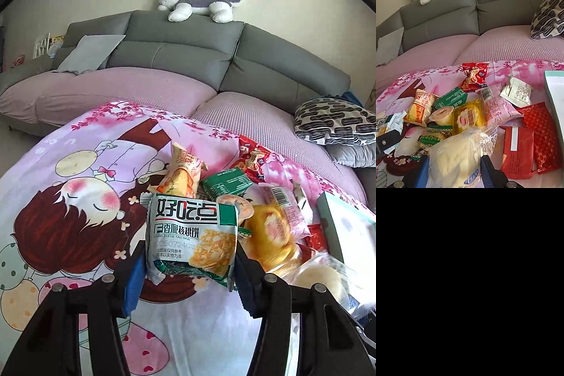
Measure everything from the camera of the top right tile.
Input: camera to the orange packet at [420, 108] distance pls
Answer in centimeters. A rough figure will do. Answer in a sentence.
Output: The orange packet at [420, 108] sits 29cm from the camera.
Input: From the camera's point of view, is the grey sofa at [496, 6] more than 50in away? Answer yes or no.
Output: no
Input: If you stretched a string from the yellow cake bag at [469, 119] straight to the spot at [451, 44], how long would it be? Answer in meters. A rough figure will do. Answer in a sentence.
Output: Taking depth into account, the yellow cake bag at [469, 119] and the spot at [451, 44] are 0.71m apart.
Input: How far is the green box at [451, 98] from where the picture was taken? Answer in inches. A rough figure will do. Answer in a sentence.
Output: The depth of the green box at [451, 98] is 11in.
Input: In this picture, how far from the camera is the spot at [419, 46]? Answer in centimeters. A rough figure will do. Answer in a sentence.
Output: Relative to the camera, the spot at [419, 46] sits at a depth of 105cm.
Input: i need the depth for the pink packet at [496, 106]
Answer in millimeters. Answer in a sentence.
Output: The z-distance from the camera to the pink packet at [496, 106] is 226mm.
